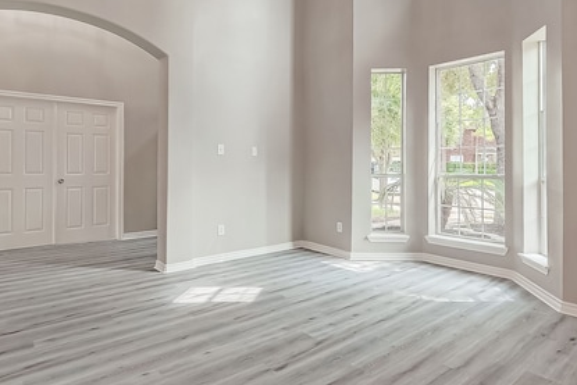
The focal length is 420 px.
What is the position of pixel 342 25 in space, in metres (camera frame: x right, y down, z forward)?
(0.67, -2.07, 4.97)

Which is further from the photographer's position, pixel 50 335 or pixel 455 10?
pixel 455 10

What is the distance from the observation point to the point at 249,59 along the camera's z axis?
5114mm

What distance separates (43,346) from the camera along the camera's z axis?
108 inches

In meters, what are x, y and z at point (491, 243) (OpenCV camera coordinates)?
(2.15, 0.53, 4.39)

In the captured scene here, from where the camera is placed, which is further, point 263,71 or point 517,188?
point 263,71

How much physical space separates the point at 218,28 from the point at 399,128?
97.4 inches

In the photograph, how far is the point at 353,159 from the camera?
4.99 m

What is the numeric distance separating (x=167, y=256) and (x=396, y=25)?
372 centimetres

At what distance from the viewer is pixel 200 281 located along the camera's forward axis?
419 centimetres

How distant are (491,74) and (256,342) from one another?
140 inches

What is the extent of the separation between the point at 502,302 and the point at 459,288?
42cm

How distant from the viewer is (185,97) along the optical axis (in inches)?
180

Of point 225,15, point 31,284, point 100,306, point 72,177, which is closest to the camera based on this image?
point 100,306

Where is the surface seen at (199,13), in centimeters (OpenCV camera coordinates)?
(-102, -206, 465)

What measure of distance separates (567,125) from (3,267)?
18.8ft

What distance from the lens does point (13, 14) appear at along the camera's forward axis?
5344 millimetres

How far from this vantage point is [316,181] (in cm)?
550

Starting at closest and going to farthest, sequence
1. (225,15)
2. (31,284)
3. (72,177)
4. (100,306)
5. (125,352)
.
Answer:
(125,352) → (100,306) → (31,284) → (225,15) → (72,177)

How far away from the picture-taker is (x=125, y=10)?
409 cm

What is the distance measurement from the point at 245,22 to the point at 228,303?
338 cm

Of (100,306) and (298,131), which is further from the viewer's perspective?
(298,131)

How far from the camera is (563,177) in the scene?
128 inches
